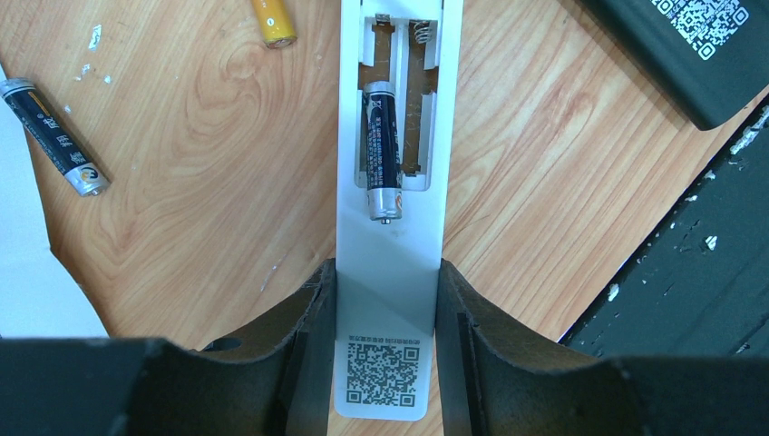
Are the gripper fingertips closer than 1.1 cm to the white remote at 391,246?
nope
